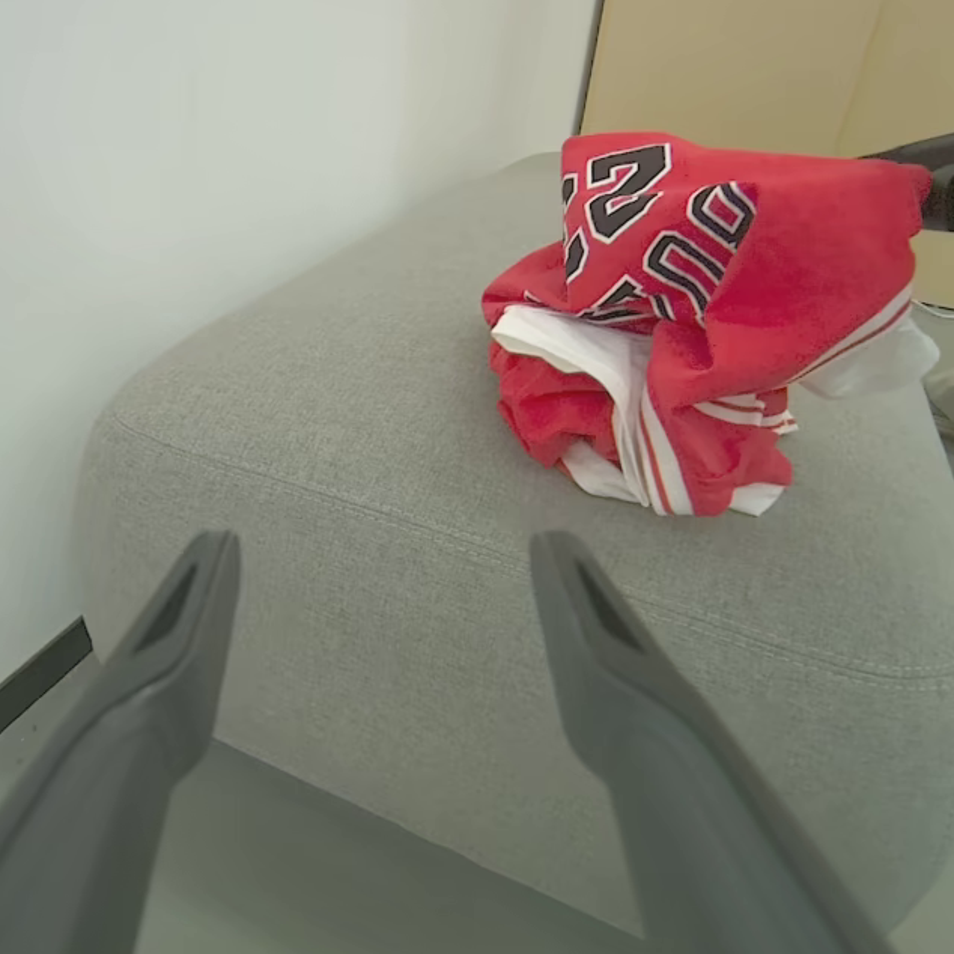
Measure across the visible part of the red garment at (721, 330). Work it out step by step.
Real size ≈ 22.9 cm
Opposite edges: (483, 301), (931, 356)
Apparent size = √((931 − 483)² + (356 − 301)²) = 451 px
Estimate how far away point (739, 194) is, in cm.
29.6
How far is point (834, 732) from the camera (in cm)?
31.4
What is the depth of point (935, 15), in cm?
101.5
